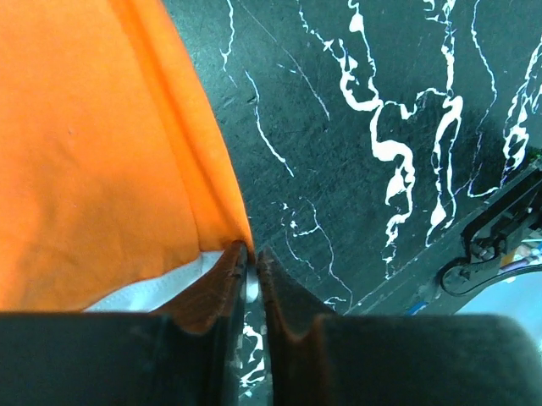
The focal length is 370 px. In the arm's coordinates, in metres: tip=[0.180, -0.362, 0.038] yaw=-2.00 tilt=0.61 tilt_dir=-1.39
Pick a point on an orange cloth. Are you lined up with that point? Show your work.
Orange cloth: pixel (72, 194)
Where the gripper would land if it went straight down: (250, 249)
Error right in the image ≈ -0.058 m
Error up in the image ≈ 0.032 m
Image right, in the arm's axes = (cos(yaw), sin(yaw)) = (cos(-2.00), sin(-2.00)) = (-0.416, -0.909)
Image up, in the arm's axes = (-sin(yaw), cos(yaw)) = (0.909, -0.416)
Move = error right × image right + error up × image up = -0.058 × (-0.416, -0.909) + 0.032 × (0.909, -0.416) = (0.053, 0.039) m
Goal = tip + move = (0.180, -0.362) + (0.053, 0.039) = (0.233, -0.323) m
Length of the move = √(0.053² + 0.039²) = 0.066 m
Lined up (within 0.02 m)? 0.066 ≥ 0.02, so no
